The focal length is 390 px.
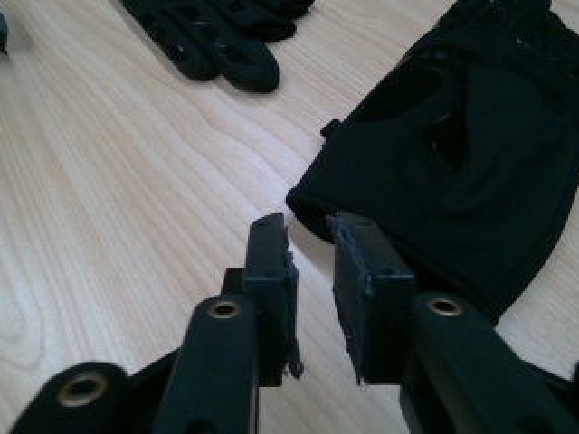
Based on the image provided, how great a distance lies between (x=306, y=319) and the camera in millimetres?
142

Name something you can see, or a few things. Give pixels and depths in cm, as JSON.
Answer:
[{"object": "cuff", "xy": [400, 235], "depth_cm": 13.4}]

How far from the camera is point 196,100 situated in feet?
0.662

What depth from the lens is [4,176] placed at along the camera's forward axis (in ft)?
0.571

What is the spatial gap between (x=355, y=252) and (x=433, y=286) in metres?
0.067

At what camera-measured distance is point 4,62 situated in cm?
21.9

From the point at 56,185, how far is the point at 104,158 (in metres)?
0.024

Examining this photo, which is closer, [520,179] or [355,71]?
[520,179]

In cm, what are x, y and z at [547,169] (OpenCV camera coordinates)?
(10.5, -2.0, 16.3)

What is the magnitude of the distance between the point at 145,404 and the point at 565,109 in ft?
0.691

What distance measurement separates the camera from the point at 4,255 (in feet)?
0.502

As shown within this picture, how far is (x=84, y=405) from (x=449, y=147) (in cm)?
15.8

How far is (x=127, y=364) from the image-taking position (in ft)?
0.434

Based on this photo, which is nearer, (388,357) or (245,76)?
(388,357)

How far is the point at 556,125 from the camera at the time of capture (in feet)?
0.578

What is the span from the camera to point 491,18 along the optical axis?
0.208 metres

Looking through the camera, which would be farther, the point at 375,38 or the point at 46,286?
the point at 375,38

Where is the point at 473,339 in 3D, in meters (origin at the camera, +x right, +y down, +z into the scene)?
(0.028, 0.019, 0.062)
